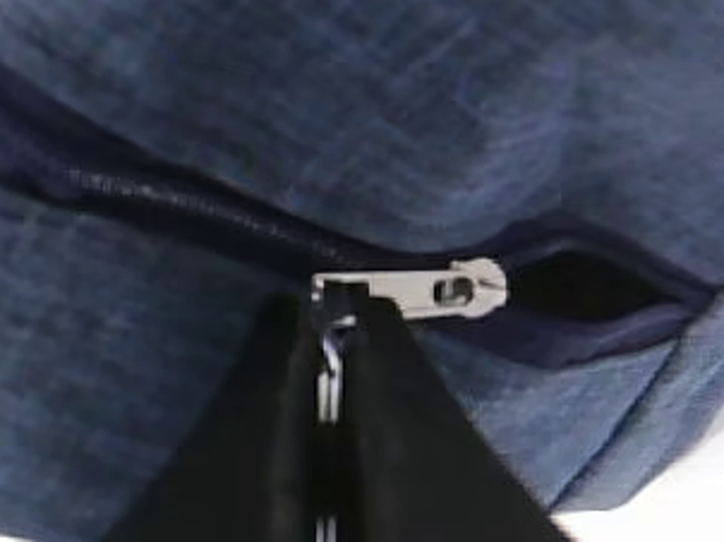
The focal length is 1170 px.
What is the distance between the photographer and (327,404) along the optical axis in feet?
0.350

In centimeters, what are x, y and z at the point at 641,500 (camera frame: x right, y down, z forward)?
(6.4, 5.2, 28.2)

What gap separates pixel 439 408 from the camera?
0.096 metres

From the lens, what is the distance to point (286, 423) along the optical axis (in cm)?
9.4

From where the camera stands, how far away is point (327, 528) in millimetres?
114

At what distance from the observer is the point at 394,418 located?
0.094m

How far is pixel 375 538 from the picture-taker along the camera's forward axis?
8.1cm

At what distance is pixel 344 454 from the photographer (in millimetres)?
105

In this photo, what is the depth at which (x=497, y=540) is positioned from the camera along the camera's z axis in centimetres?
7.9

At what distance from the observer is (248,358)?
10.3 centimetres
